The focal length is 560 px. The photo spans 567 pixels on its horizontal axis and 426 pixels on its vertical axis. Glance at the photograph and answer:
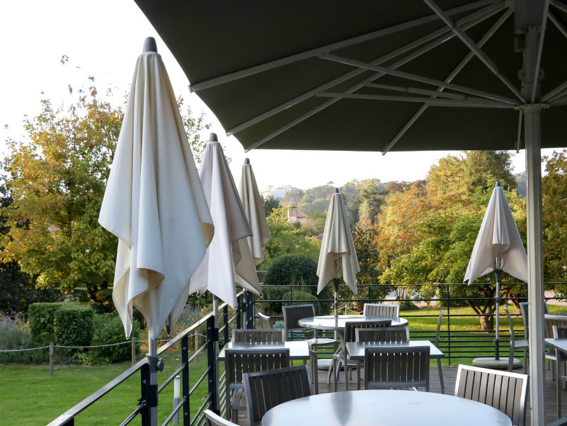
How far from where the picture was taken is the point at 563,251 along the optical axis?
1291cm

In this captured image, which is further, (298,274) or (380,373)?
(298,274)

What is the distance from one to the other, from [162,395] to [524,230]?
375 inches

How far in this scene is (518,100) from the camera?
3.38 m

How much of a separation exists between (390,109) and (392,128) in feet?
1.11

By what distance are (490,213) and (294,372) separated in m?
3.99

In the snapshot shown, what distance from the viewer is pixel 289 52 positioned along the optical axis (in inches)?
119

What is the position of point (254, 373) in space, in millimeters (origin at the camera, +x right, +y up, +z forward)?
(-155, -845, 2936)

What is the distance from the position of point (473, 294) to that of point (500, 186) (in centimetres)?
870

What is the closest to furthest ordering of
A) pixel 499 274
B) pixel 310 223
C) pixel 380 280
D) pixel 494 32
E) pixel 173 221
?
pixel 173 221
pixel 494 32
pixel 499 274
pixel 380 280
pixel 310 223

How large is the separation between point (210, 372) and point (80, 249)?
1365 centimetres

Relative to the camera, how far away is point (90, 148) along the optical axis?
1752cm

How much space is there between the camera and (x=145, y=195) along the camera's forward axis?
2.09 meters

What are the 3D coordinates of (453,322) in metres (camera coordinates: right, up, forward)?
(6.08, -3.93, 19.89)

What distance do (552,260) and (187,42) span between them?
12.8 metres

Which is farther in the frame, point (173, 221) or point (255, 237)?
point (255, 237)

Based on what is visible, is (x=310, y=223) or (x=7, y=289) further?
(x=310, y=223)

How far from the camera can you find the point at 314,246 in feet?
81.5

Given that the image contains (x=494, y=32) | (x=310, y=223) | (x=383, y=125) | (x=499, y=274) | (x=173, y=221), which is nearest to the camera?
(x=173, y=221)

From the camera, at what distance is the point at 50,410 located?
10037 mm

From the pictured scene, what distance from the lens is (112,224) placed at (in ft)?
6.81

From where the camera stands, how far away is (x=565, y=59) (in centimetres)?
366

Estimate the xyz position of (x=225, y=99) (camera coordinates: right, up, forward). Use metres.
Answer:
(-0.36, 0.70, 3.42)
